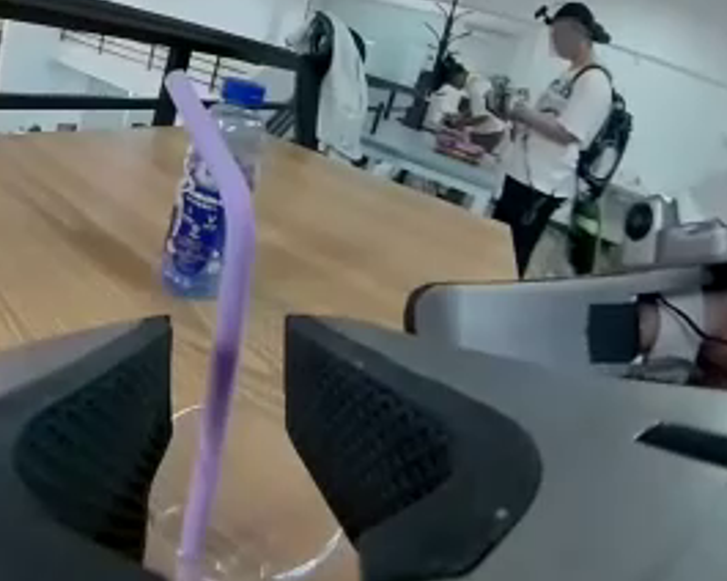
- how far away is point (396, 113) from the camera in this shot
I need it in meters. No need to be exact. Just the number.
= 3.79
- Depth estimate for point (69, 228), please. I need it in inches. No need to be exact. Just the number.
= 15
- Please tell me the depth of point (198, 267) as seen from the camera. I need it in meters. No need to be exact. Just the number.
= 0.37
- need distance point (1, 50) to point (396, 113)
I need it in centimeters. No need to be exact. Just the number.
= 624
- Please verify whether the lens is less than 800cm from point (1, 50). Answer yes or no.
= Yes.
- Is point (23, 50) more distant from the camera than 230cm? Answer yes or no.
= Yes.
